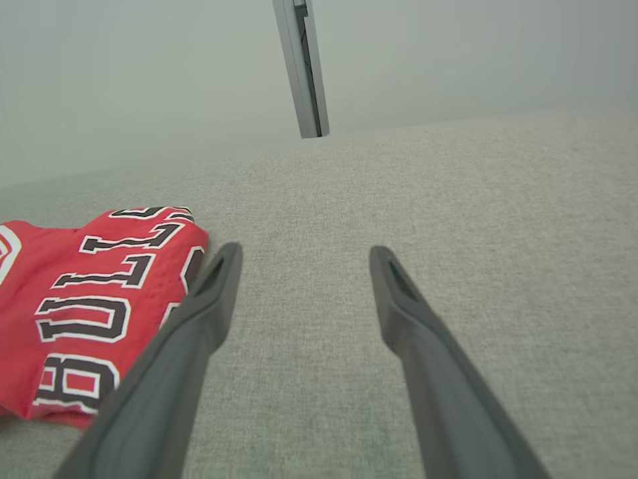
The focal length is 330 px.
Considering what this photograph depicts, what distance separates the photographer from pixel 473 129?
1.133 ft

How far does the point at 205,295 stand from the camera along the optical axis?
8.3 centimetres

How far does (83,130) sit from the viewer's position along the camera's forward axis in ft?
2.43

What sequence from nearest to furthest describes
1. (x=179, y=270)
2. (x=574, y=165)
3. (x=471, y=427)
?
(x=471, y=427)
(x=179, y=270)
(x=574, y=165)

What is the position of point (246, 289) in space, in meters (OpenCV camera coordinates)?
(-0.048, 0.032, 0.211)

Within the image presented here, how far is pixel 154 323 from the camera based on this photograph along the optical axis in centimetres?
17.1

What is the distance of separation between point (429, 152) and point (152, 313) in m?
0.28

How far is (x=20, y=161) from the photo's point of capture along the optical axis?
81.7cm

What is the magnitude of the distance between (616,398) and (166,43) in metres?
0.78

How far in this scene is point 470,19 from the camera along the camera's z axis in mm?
549

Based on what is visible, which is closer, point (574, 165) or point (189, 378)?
point (189, 378)

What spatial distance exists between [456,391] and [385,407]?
95mm

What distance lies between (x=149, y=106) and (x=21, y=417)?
691 millimetres

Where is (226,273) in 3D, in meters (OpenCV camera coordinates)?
(-0.026, 0.010, 0.091)

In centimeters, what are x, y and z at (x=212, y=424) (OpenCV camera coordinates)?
(-5.1, 8.9, 15.3)

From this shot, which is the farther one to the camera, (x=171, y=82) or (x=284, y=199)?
(x=171, y=82)

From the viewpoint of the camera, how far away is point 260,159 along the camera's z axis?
374mm

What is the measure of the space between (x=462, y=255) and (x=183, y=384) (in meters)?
0.18

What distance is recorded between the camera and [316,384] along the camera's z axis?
0.16 meters

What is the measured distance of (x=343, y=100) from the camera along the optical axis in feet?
2.15

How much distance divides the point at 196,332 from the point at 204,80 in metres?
0.70

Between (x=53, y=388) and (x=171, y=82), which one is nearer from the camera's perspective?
(x=53, y=388)

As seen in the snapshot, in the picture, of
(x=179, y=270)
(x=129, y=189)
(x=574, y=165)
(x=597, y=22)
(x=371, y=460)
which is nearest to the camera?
(x=371, y=460)
